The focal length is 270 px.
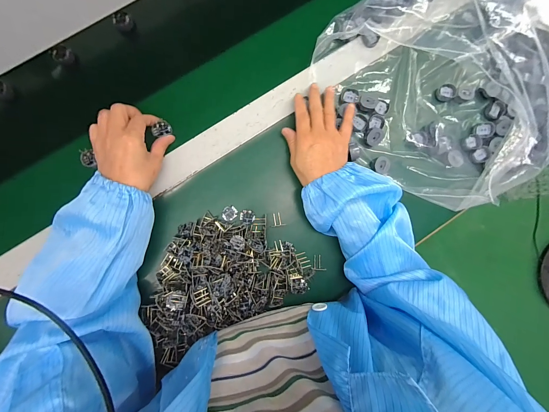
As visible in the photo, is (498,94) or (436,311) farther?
(498,94)

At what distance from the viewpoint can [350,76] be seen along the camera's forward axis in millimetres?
436

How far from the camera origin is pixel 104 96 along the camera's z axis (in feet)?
2.005

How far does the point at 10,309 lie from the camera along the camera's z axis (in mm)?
332

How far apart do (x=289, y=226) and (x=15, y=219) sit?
0.487m

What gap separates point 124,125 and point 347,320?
0.385 metres

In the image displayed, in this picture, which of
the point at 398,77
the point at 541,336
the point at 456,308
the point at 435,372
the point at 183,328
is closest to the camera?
the point at 435,372

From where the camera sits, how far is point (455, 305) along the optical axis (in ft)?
1.027

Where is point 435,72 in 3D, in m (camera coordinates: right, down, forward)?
(0.267, -0.221, 0.438)

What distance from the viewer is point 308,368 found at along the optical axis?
28.3 cm

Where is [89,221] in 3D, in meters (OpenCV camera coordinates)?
(-0.230, 0.020, 0.329)

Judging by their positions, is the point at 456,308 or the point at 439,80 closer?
the point at 456,308

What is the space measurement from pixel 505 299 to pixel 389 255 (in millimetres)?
1452

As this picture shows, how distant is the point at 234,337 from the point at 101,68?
24.53 inches

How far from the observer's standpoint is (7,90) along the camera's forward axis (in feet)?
1.320

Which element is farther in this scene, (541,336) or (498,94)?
(541,336)

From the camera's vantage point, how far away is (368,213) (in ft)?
1.236

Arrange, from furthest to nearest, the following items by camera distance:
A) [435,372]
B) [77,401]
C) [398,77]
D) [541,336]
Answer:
[541,336] → [398,77] → [77,401] → [435,372]

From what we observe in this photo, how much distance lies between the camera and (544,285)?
4.147ft

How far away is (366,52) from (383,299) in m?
0.391

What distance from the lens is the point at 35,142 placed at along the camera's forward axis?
494 millimetres

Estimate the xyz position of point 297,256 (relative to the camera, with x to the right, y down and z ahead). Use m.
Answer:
(0.037, 0.082, 0.424)

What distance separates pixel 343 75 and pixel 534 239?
55.95 inches
